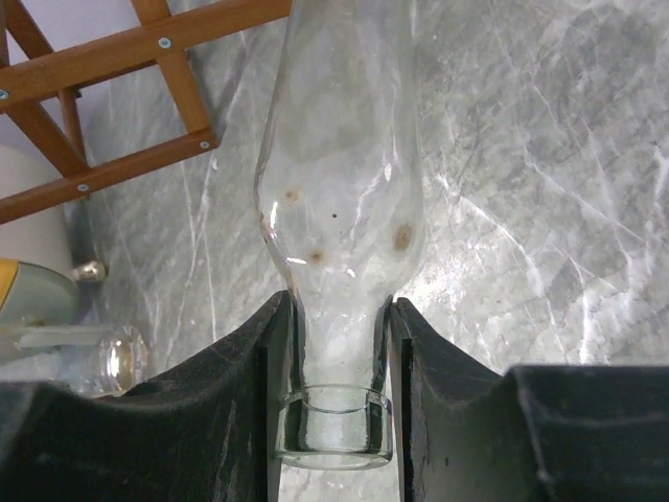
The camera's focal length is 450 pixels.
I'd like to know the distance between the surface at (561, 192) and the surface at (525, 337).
6.9 cm
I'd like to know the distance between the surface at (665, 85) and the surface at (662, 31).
2.3 cm
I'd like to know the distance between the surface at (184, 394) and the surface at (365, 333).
6.8 cm
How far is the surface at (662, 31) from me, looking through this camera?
17.6 cm
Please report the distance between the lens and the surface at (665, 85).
17.5 cm
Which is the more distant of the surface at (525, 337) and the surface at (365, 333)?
the surface at (525, 337)
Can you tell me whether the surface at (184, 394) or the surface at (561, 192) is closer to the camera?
the surface at (184, 394)
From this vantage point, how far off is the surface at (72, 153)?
36.0 cm
